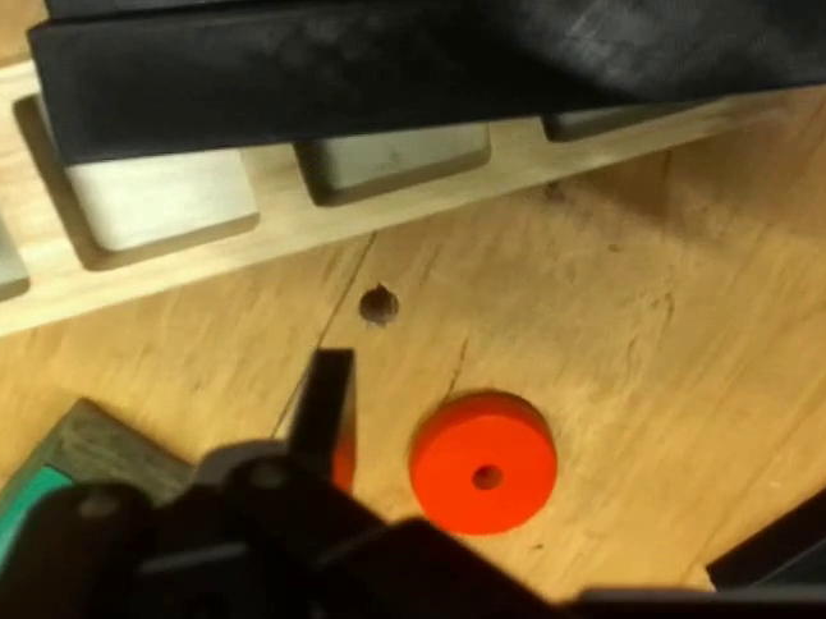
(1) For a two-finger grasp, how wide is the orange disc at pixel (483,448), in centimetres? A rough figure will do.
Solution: 4 centimetres
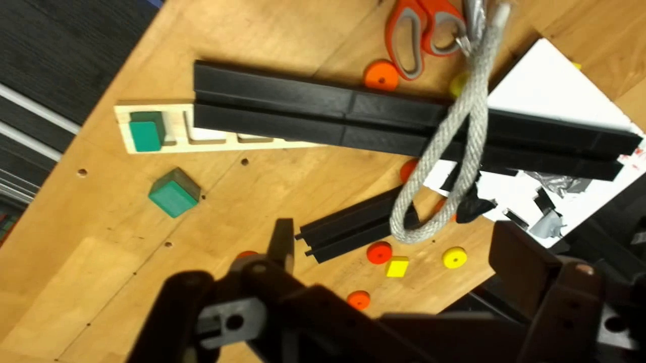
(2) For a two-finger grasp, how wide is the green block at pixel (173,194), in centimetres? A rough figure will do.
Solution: 5 centimetres
